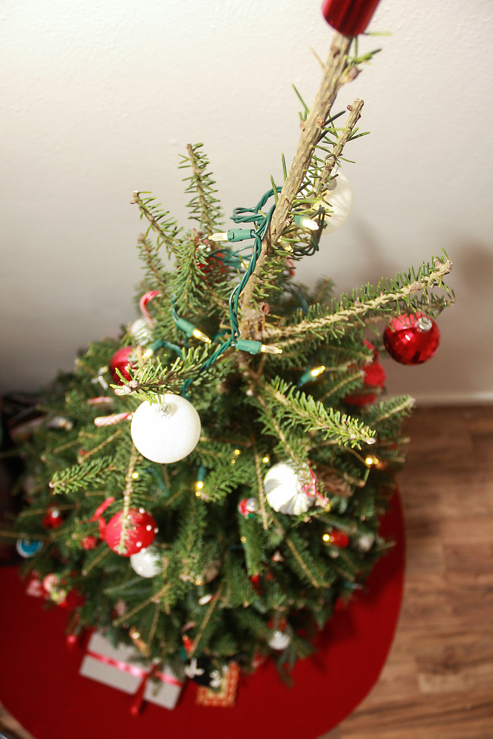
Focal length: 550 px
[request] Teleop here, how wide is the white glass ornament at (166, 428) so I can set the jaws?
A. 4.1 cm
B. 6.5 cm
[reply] B
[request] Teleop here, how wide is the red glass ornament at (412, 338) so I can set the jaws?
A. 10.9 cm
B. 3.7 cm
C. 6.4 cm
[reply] C
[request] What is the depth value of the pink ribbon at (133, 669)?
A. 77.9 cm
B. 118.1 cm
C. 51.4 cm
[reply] B
